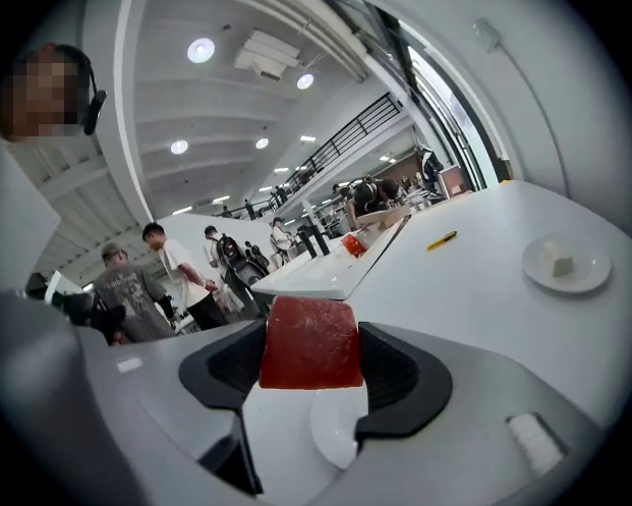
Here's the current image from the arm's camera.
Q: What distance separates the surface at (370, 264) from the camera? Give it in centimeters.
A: 48.2cm
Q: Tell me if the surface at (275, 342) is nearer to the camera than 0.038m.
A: no
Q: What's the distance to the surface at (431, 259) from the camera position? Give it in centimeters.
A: 33.9cm
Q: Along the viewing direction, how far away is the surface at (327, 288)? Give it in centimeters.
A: 42.0cm
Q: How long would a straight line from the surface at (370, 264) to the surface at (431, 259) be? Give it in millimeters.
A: 185mm
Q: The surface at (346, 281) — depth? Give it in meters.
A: 0.404m
